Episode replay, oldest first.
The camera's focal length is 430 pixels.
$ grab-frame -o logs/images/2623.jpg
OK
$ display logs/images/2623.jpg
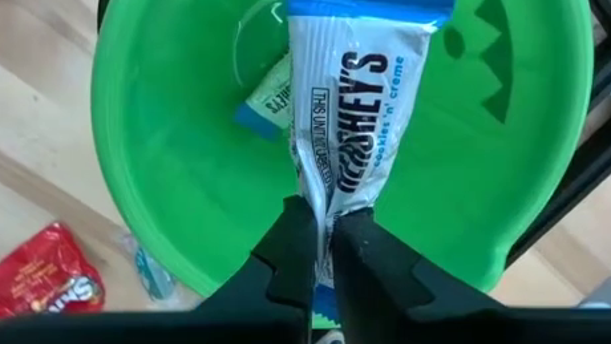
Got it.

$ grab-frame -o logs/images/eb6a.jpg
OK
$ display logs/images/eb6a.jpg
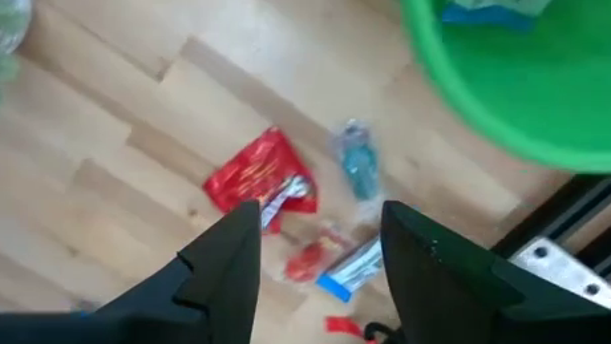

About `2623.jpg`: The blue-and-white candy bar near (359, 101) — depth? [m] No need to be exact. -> Approx. 0.09 meters.
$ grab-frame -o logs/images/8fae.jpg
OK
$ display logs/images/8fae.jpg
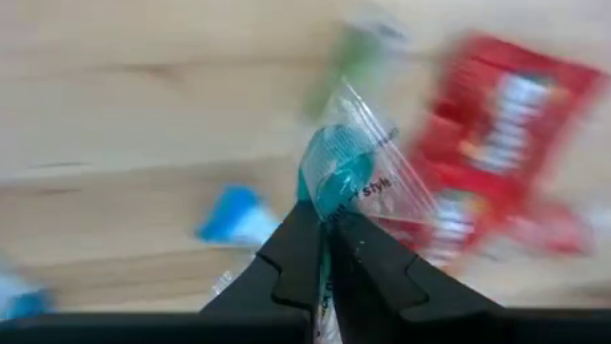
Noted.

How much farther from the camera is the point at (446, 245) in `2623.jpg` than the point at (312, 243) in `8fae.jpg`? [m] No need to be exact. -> 0.11 meters.
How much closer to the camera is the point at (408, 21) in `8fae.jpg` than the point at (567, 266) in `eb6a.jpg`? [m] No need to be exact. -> 0.15 meters.
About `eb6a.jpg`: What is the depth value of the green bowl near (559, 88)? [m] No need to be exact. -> Approx. 0.21 meters.
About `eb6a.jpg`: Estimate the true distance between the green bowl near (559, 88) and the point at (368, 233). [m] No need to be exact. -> Approx. 0.18 meters.
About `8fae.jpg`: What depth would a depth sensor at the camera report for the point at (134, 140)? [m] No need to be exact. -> Approx. 0.19 meters.
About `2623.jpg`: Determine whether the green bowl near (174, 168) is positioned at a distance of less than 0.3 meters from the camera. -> Yes.
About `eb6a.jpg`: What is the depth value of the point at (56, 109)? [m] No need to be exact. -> Approx. 0.31 meters.
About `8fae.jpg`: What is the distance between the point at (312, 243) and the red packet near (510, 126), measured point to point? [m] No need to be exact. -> Approx. 0.14 meters.
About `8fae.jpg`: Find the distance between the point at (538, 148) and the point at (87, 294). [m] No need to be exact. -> Approx. 0.23 meters.
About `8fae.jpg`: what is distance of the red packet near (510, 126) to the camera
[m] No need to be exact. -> Approx. 0.19 meters.
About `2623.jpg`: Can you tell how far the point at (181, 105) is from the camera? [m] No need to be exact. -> Approx. 0.19 meters.
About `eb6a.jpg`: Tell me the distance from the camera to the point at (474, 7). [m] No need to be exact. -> Approx. 0.25 meters.
